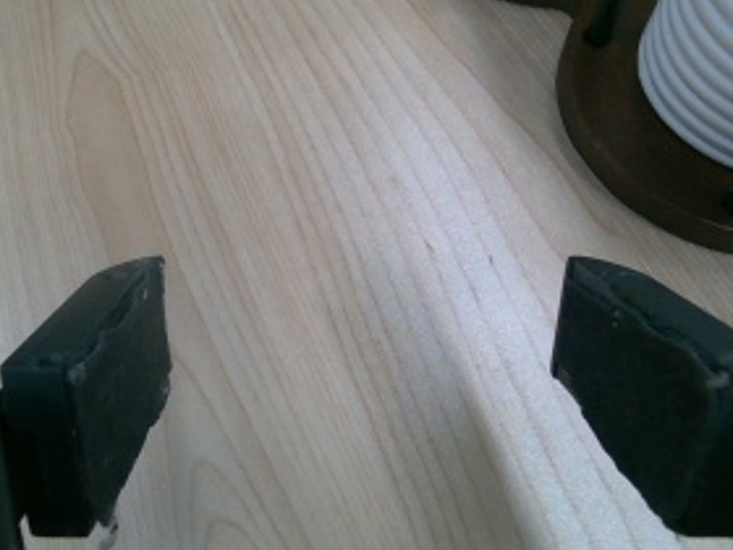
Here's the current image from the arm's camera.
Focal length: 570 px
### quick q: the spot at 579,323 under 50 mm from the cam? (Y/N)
N

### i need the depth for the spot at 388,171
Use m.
roughly 0.177 m

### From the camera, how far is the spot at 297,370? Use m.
roughly 0.155 m

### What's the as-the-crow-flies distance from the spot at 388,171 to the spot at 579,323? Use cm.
roughly 9.7 cm

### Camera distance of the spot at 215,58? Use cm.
roughly 19.9 cm

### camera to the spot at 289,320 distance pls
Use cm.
roughly 16.1 cm

